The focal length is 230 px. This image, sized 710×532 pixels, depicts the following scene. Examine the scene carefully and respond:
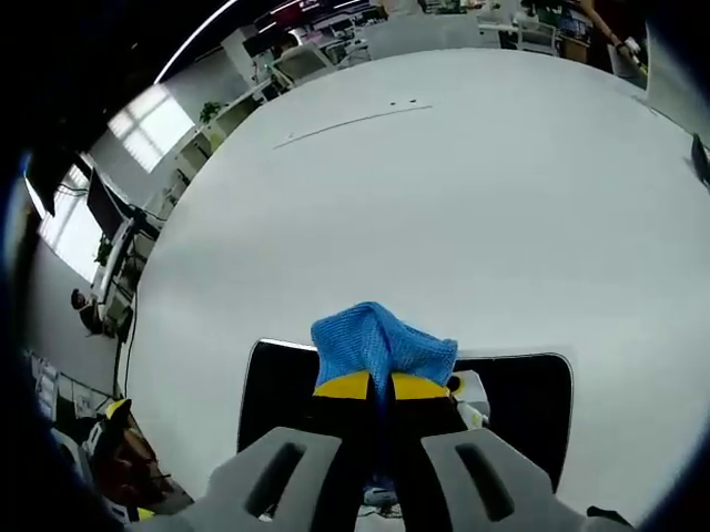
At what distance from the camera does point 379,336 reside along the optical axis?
110 mm

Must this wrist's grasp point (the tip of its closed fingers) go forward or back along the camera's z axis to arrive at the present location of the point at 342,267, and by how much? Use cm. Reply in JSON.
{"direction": "forward", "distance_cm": 5.4}

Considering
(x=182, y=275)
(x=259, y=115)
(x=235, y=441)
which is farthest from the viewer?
(x=259, y=115)

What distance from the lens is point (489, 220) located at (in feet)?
0.519

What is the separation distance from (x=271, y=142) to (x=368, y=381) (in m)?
0.478

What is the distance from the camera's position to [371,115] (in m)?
0.309

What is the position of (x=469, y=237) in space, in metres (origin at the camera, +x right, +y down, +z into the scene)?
(0.075, -0.023, 0.157)

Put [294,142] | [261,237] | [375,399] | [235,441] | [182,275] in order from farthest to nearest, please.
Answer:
1. [294,142]
2. [182,275]
3. [261,237]
4. [235,441]
5. [375,399]

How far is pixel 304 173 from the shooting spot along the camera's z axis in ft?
0.903

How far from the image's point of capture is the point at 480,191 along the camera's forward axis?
0.570 feet

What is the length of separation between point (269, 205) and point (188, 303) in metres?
0.172

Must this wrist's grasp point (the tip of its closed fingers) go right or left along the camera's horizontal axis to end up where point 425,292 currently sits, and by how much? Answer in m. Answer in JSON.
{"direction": "right", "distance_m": 0.027}

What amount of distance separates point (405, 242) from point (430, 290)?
4.5 centimetres

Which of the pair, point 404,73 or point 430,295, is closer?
point 430,295

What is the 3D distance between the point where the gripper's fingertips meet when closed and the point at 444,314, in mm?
47

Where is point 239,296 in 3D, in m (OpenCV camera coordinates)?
(-0.128, 0.027, 0.208)

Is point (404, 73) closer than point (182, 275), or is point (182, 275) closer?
point (182, 275)

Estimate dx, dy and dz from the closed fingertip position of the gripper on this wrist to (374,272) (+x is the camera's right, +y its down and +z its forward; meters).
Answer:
(-0.006, -0.054, 0.042)

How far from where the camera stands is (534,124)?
0.199 metres

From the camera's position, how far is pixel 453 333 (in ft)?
0.424

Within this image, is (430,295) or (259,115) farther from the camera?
(259,115)

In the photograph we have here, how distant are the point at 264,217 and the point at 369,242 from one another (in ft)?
0.495

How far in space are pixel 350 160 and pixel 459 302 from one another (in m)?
0.207

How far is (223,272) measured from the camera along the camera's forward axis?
23.8 cm

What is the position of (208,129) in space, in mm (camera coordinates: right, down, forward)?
(-2473, -2194, 2506)

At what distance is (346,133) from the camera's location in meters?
0.299

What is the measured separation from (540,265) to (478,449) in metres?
0.129
